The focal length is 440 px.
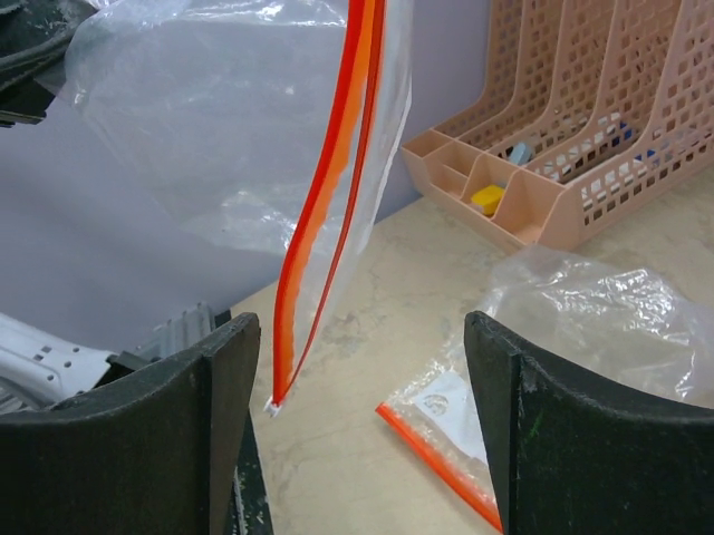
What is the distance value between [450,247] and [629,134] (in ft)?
0.945

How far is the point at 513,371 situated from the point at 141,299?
73.0 centimetres

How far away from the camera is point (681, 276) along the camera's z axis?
1.484 ft

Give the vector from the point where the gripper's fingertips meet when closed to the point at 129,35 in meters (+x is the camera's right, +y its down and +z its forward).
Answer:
(-0.111, -0.130, 0.057)

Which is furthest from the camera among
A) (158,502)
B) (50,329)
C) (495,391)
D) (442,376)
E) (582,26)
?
(50,329)

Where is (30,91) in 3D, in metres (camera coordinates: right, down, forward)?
(-0.167, -0.091, 0.216)

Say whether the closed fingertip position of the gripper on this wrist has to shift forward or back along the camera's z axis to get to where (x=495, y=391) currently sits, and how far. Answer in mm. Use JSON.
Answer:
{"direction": "back", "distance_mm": 37}

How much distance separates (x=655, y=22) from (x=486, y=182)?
10.61 inches

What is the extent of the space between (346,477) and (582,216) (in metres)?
0.395

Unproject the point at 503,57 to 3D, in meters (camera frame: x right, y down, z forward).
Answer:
(0.234, -0.363, 0.729)

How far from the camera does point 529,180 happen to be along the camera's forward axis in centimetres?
54.6

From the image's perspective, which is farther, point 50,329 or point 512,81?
point 512,81

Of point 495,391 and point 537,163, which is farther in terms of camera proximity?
point 537,163

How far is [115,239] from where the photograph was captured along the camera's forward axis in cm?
65.2

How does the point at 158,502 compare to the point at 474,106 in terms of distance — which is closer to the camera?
the point at 158,502

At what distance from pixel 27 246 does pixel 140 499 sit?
0.704 meters

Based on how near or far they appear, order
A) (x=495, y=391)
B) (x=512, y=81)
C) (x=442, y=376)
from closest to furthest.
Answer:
(x=495, y=391)
(x=442, y=376)
(x=512, y=81)

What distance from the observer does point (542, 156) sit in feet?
1.827

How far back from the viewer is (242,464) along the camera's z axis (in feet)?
1.602

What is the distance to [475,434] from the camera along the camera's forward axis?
1.347 feet

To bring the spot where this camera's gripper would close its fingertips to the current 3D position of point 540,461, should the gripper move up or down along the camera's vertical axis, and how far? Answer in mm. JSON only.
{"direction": "down", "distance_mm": 21}

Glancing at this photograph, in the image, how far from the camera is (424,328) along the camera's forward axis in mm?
536

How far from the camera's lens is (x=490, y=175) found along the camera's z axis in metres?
0.621

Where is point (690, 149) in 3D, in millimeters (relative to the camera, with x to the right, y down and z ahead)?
(400, -152, 531)

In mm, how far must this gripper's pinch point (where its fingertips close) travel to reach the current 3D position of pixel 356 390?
376

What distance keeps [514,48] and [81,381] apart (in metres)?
0.779

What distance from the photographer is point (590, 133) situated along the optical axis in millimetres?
570
